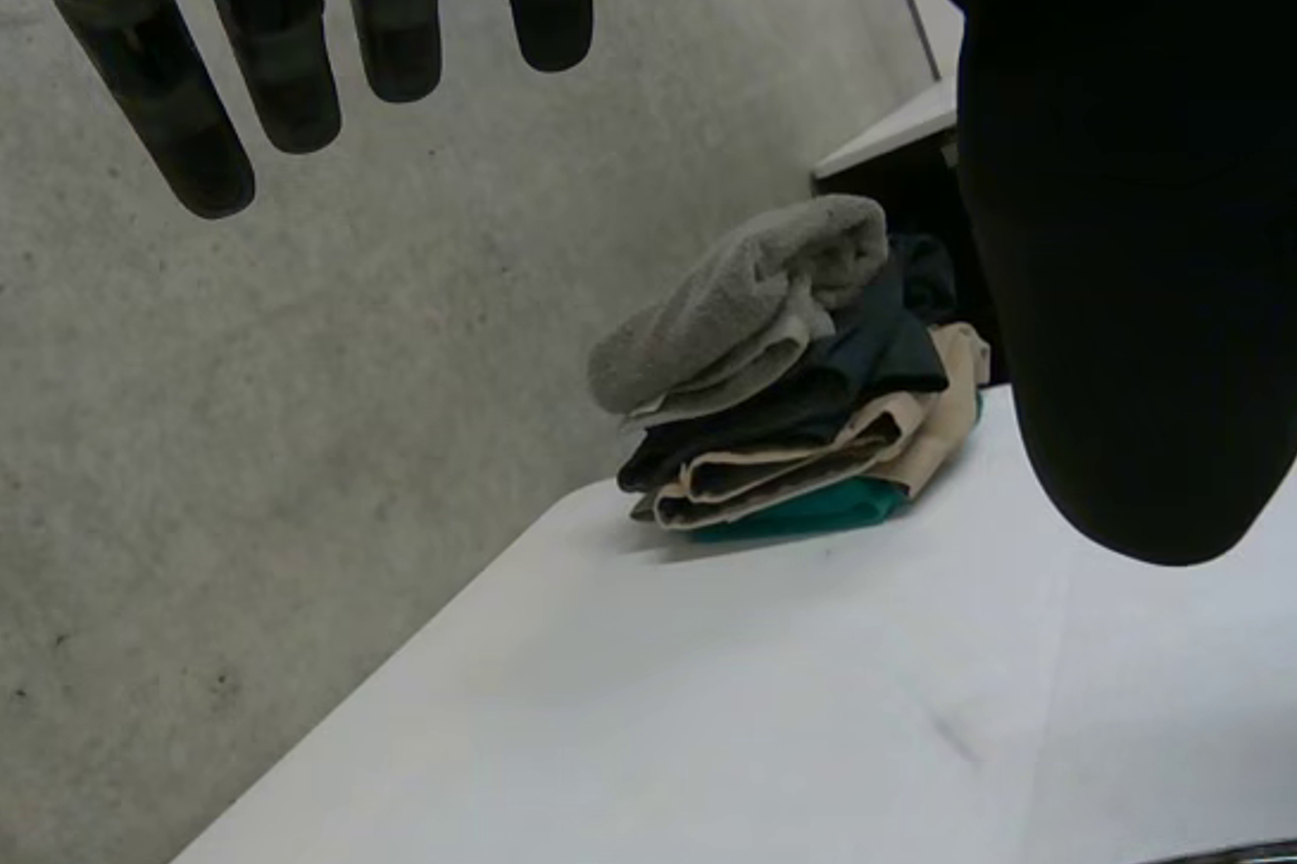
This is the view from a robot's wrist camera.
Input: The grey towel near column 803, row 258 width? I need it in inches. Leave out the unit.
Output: 3.6
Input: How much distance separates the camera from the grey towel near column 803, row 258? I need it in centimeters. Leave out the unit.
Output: 61.4
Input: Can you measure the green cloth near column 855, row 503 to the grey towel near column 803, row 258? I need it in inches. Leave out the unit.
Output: 6.5
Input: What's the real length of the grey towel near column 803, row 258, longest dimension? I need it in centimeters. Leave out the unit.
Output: 23.4
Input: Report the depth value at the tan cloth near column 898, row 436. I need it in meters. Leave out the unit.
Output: 0.575
